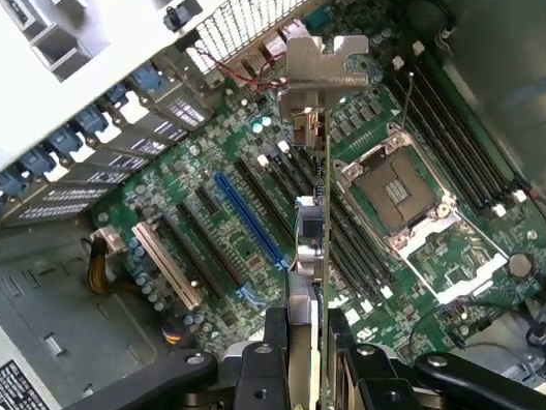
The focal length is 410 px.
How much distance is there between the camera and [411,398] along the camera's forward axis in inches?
3.23

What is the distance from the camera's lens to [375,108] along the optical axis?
33.9cm

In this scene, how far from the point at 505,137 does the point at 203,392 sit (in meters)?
0.322

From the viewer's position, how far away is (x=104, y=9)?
14.24 inches

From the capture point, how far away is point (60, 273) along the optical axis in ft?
0.941

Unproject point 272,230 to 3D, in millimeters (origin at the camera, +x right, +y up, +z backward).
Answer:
(0, -22, -352)

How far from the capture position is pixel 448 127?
1.115 feet

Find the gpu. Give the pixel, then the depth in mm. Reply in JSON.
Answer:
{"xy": [313, 235], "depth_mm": 149}

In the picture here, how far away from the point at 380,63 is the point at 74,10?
27.2 centimetres

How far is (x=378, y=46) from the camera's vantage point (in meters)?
0.343

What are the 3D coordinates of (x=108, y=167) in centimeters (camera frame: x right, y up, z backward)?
(-11.9, 2.7, -29.4)

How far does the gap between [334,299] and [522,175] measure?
187 mm

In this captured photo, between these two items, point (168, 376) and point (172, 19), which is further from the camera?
point (172, 19)

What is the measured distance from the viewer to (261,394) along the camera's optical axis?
87 mm

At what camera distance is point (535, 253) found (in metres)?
0.344

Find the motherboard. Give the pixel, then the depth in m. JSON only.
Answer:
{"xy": [202, 173], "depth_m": 0.353}

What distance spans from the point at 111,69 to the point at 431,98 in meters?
0.257
